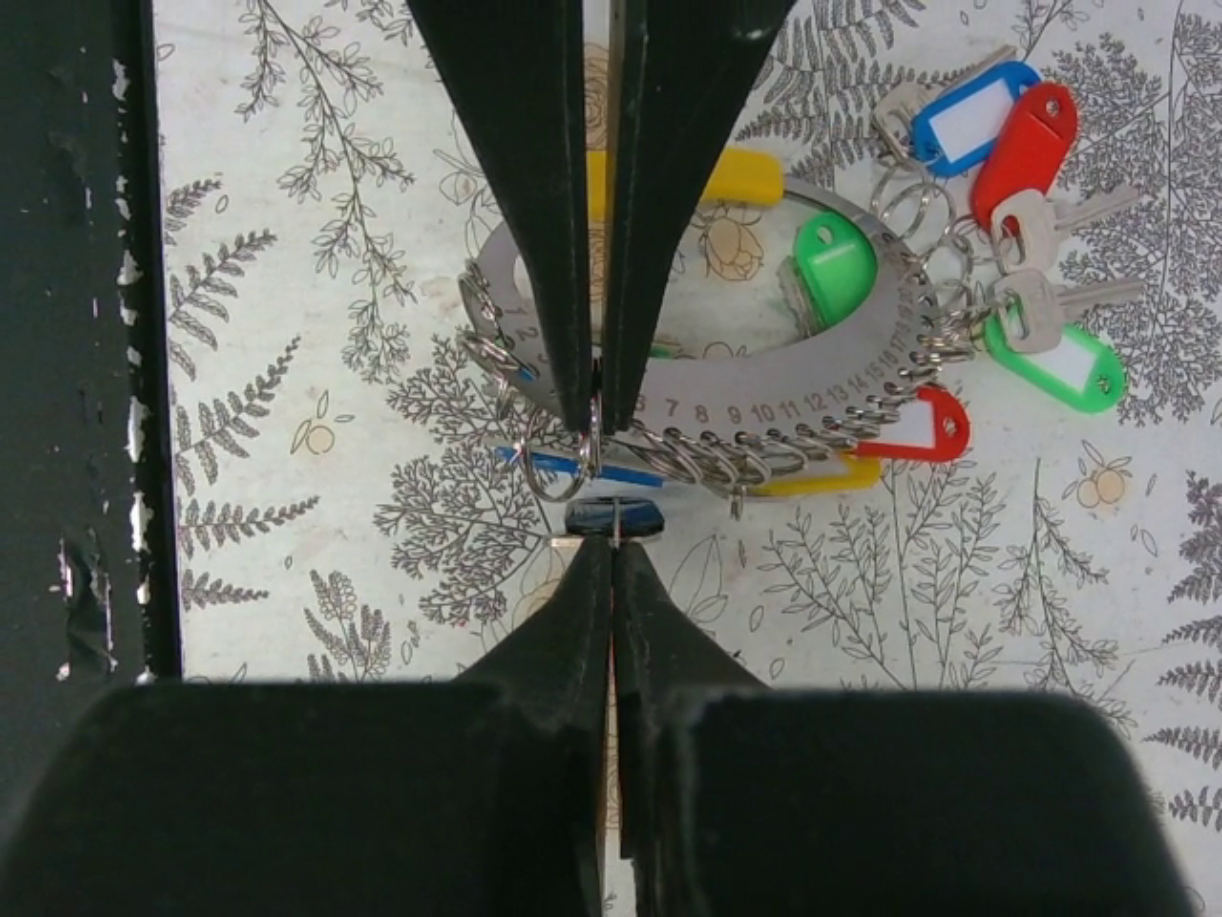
> If the frame stays fixed, which way must the picture move to put the red key at (1037, 138) in the centre, left or right?
left
> If a person has spotted the red key at (1037, 138), is looking rightward in the picture the right advice for finding the yellow handle at (749, 176)?
no
> Was the camera aimed too far right to have the blue tag at (957, 128) centred?
no
> If a robot asked for the rightmost of the yellow handle at (749, 176) and the blue tag at (957, 128) picked the yellow handle at (749, 176), did it make a mistake?
yes
